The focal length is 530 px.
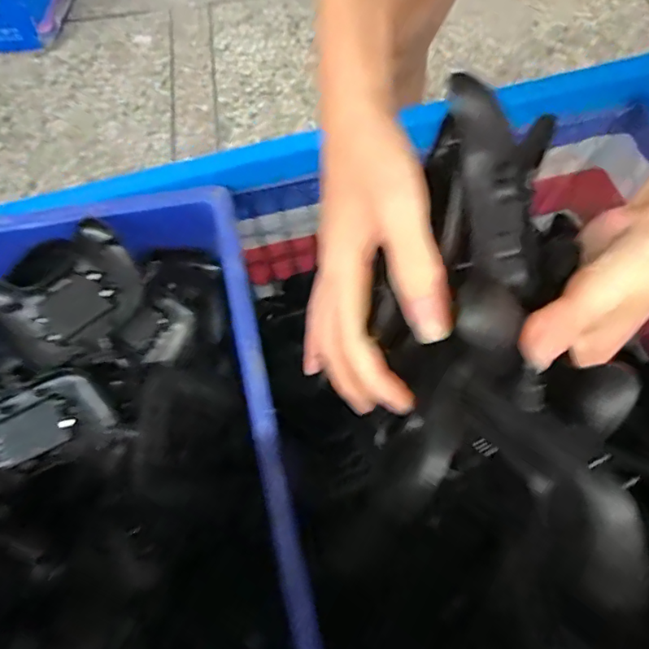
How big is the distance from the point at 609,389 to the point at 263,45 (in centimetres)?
113.0

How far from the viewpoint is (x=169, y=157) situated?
40.30 inches

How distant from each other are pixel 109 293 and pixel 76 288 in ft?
0.087

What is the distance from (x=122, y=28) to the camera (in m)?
1.162

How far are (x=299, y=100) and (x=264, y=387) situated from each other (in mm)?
815

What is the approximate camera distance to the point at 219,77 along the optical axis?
3.586 ft

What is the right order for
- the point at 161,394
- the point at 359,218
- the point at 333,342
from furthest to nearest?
1. the point at 161,394
2. the point at 333,342
3. the point at 359,218

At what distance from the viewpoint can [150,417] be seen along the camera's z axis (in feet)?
1.281

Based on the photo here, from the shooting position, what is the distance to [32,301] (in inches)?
16.92

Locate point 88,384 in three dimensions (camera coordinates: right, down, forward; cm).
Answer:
(-18.6, 4.7, 41.7)

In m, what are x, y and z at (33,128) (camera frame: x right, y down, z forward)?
(-0.588, -0.397, 1.062)

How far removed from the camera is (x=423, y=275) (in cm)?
21.7

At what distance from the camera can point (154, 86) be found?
42.75 inches

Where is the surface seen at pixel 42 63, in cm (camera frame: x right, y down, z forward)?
(-60.6, -56.2, 112.5)

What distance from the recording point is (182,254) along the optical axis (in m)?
0.502

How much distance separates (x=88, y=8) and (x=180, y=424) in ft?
3.896

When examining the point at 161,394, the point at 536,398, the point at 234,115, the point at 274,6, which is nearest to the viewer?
the point at 536,398

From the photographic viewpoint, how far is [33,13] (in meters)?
1.085

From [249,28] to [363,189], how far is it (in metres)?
1.101

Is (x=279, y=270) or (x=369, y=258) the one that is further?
(x=279, y=270)

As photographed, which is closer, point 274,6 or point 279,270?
point 279,270

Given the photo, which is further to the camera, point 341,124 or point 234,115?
point 234,115

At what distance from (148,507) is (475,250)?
0.293m
